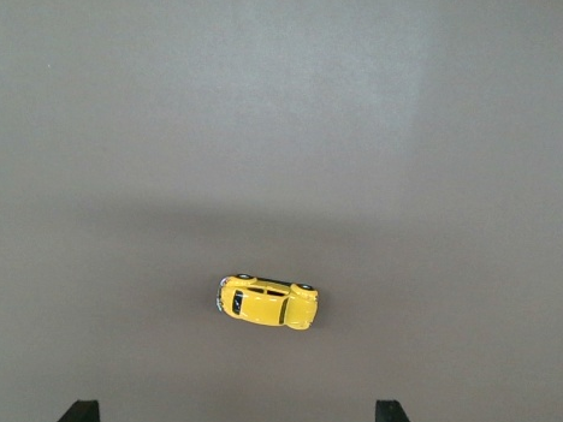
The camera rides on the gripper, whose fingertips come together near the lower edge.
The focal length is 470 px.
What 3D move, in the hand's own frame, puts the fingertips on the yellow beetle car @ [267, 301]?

0.9 centimetres to the right, then 3.6 centimetres down, then 32.1 centimetres forward

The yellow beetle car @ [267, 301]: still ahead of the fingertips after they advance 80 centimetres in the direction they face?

no

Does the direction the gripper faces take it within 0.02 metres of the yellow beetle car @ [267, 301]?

no

